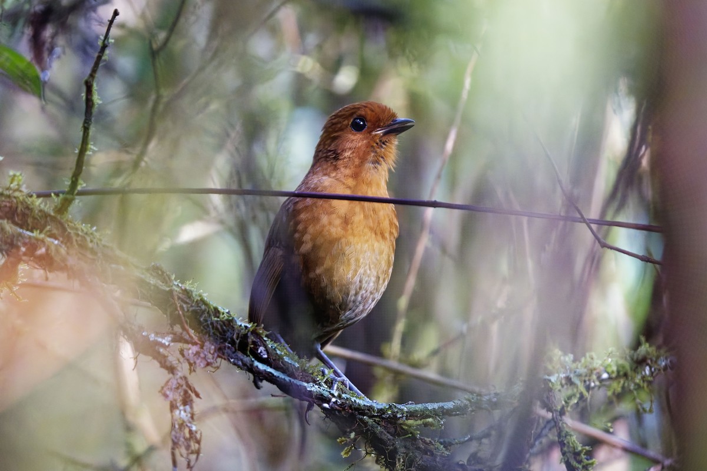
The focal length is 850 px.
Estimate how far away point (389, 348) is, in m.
0.71
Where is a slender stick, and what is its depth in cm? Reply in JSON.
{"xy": [343, 196], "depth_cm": 48.3}
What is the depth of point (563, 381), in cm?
55.6
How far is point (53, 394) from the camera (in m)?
0.56
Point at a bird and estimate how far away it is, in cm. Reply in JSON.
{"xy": [333, 236], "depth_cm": 56.4}
